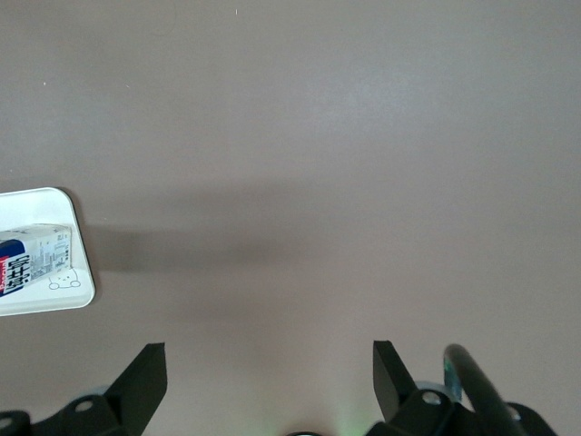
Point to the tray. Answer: [37, 205]
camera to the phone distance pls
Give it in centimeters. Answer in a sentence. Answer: I can't answer that: there isn't a phone in the photo.
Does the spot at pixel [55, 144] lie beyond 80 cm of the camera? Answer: Nope.
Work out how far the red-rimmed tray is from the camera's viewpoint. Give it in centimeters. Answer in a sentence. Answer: No red-rimmed tray in view, so I can't say.
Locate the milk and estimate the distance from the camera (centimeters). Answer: [34, 262], 52.3 cm
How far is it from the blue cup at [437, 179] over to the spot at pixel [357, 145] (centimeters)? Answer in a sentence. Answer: I can't see the blue cup here.
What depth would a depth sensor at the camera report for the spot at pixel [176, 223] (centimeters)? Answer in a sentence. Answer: The camera is separated from the spot at pixel [176, 223] by 60.0 cm.
